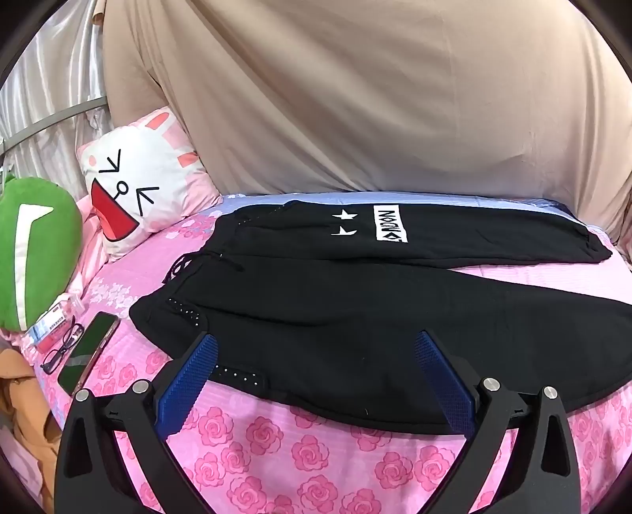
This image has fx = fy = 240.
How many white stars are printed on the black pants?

There are two white stars visible on the pants.

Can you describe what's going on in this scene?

A pair of black pants is laid out on a bed covered with pink rose-patterned fabric, with the two arms of a gripper reaching in from the bottom. To the left are a white pillow with a cartoon face, a round green cushion, a phone and a pair of glasses. A large beige cloth-covered surface rises behind the bed.

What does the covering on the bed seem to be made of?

It seems to be made of soft woven fabric.

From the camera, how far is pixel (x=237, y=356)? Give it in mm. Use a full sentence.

The estimated depth of pixel (x=237, y=356) from the camera is 220 millimetres.

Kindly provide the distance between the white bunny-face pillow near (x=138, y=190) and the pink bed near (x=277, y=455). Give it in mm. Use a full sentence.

A straight line from the white bunny-face pillow near (x=138, y=190) to the pink bed near (x=277, y=455) would be 597 millimetres long.

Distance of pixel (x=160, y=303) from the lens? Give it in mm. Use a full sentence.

Pixel (x=160, y=303) lies at roughly 279 millimetres from the camera.

